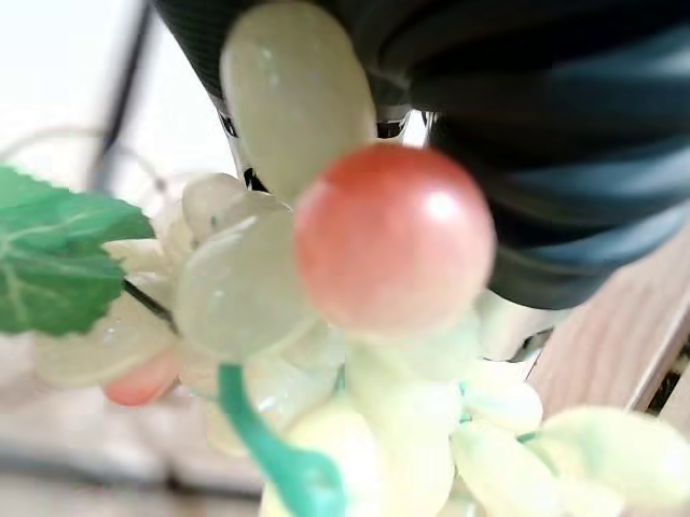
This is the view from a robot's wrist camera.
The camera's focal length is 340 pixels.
Does the surface at (671, 280) appear deeper in the image than the surface at (248, 422)? True or false?
True

From this vantage point, how far off is the surface at (391, 365)? (in centimeters) Round it.
8 centimeters

Under 25 centimeters from the camera, the surface at (60, 441)? True or false?
True

Can you see whether the surface at (232, 476) or the surface at (79, 327) is farther from the camera?
The surface at (232, 476)

i need the depth for the surface at (612, 353)
(in centimeters) Round it.
20 centimeters

